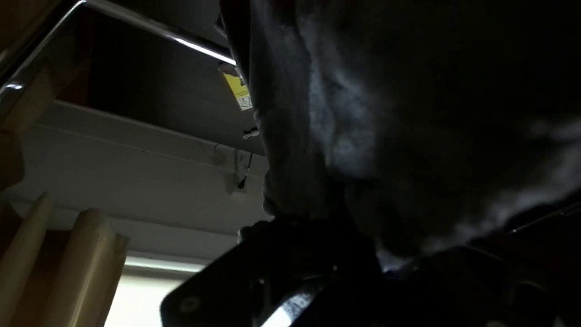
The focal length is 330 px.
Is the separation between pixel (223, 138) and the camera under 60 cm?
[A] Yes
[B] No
B

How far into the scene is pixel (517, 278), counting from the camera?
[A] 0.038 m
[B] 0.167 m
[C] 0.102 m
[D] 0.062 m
C

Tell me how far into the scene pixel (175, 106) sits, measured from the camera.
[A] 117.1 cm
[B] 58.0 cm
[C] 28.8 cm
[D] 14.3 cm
A

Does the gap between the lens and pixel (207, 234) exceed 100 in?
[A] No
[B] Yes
A

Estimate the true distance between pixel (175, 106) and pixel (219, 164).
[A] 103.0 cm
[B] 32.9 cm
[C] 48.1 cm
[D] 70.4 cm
C

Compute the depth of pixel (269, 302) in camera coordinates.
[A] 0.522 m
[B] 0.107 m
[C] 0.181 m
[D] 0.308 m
B

